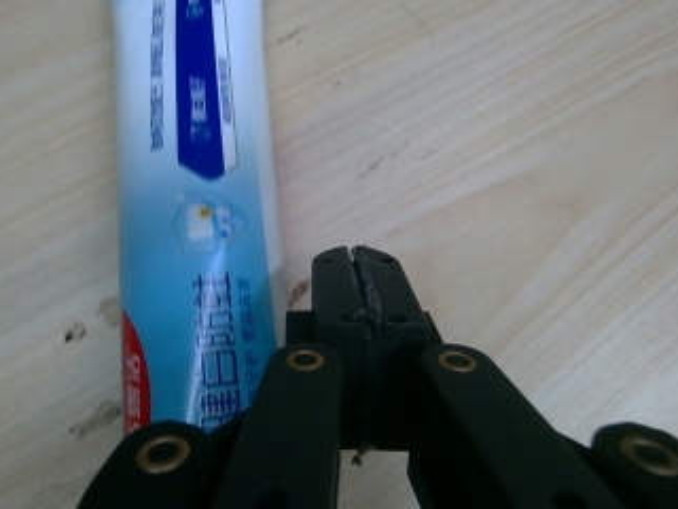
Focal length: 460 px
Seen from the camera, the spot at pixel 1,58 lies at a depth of 150 millimetres.
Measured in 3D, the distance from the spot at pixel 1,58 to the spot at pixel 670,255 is 230 millimetres.
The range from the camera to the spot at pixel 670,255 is 149 millimetres.
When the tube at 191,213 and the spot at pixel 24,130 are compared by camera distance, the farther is the spot at pixel 24,130.
